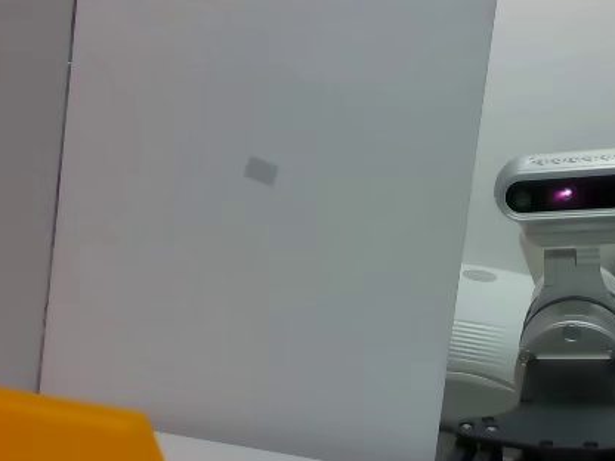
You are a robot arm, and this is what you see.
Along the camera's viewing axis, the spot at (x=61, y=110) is 0.907 metres out.
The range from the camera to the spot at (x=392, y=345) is 0.873 metres.
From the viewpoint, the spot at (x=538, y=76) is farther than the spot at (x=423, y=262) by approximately 1.886 metres.
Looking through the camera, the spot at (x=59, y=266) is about 0.925 metres away.
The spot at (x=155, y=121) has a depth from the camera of 0.899 metres.
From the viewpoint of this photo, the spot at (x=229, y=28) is 0.881 metres away.
